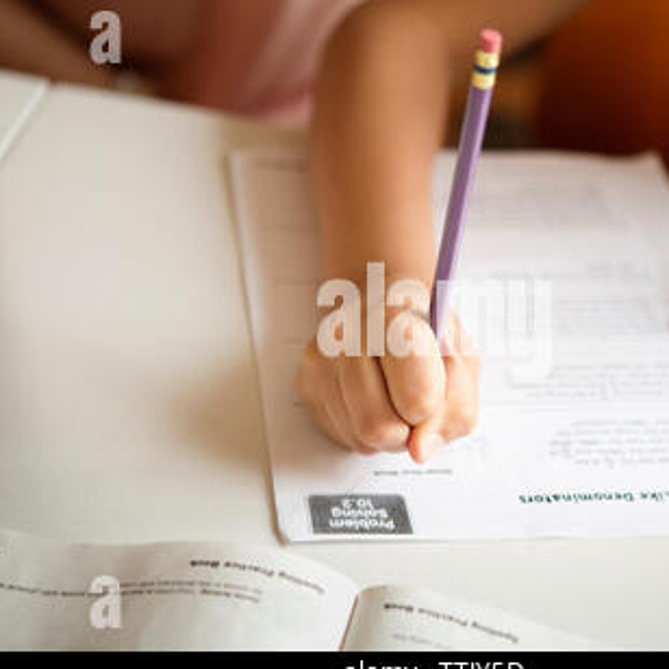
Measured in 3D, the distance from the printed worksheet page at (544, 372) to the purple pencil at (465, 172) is 15 centimeters.
